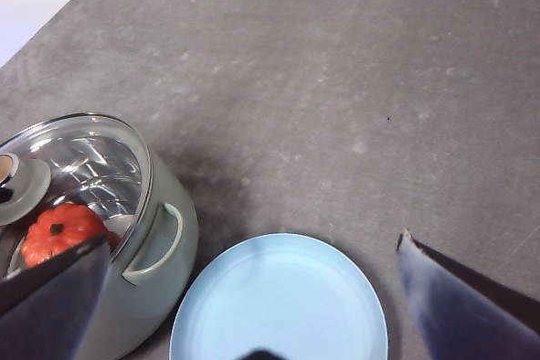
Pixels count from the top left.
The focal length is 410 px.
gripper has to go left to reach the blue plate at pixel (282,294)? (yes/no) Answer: No
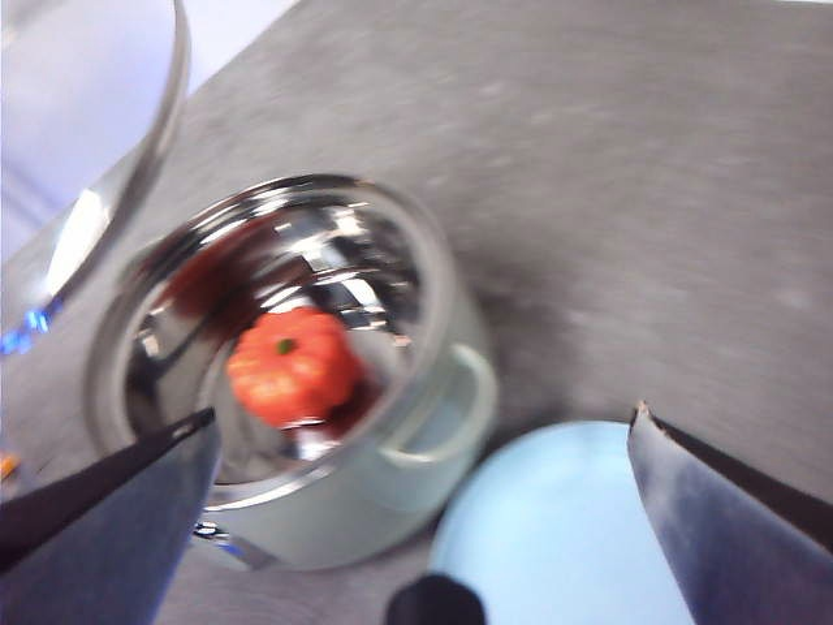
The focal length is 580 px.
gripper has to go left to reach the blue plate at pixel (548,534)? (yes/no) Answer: No
